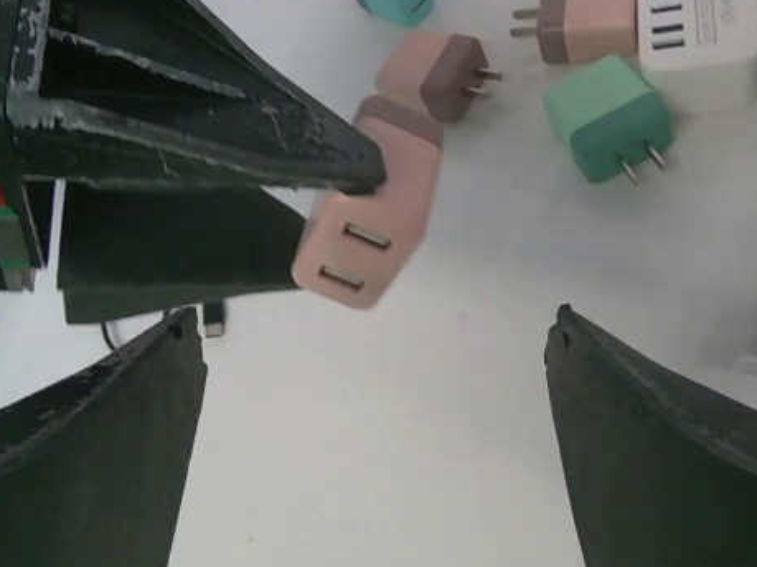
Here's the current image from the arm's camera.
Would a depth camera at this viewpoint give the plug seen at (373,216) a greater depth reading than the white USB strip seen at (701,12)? no
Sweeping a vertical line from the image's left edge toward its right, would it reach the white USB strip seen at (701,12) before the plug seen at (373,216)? no
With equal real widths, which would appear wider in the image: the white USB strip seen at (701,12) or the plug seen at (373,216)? the plug
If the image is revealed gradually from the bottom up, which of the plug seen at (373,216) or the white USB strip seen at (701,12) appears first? the plug
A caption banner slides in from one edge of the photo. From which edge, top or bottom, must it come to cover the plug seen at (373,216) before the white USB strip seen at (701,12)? bottom
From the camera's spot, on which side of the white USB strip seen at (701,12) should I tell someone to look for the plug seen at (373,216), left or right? left
